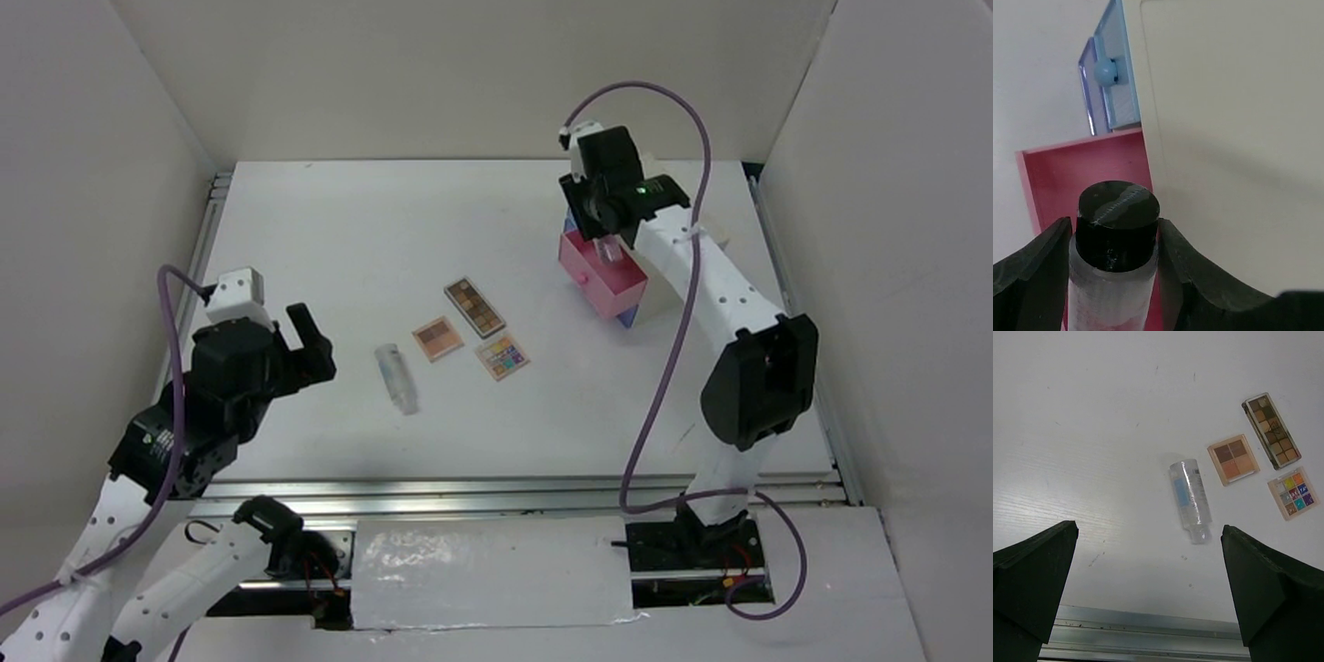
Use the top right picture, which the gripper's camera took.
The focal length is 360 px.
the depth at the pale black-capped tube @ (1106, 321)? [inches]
I'd estimate 5.4 in.
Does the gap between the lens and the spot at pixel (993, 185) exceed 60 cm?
no
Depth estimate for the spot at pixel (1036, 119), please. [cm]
Maybe 33.9 cm.
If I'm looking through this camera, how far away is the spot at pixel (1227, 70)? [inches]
9.0 in, roughly.
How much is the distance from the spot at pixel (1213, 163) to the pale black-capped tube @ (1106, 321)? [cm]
The distance is about 12.2 cm.
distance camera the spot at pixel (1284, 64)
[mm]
Approximately 241 mm.
